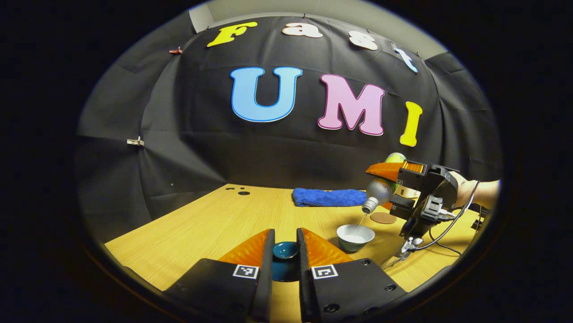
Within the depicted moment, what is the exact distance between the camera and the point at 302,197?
1.729ft

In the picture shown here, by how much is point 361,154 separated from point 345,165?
0.113 m

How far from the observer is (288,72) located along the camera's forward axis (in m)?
0.548

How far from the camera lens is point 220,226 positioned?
11.41 inches

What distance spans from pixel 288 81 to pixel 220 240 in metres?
0.710

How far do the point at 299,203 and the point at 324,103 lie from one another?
509 millimetres

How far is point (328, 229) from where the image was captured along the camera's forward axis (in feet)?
1.061

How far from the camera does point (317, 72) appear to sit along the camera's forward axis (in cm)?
55.5

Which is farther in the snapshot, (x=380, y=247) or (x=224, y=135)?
(x=224, y=135)

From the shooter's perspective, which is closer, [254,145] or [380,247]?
[380,247]

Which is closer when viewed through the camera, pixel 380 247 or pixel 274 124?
pixel 380 247

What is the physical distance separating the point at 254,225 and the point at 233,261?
0.888 ft

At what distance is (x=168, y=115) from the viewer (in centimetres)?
50.3

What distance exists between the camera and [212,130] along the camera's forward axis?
1.958ft

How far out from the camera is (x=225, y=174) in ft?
2.232

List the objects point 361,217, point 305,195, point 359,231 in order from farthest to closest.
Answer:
point 305,195 → point 361,217 → point 359,231

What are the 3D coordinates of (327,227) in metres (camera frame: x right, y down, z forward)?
(0.108, 0.186, 0.332)

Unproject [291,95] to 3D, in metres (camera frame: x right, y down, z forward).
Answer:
(0.025, -0.357, 0.577)

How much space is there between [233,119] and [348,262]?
2.197 feet

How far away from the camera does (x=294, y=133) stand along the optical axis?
24.69 inches

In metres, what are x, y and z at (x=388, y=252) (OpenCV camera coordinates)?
(0.211, 0.205, 0.181)

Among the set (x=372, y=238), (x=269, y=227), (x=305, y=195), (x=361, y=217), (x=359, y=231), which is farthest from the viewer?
(x=305, y=195)

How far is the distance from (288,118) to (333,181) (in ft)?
1.343
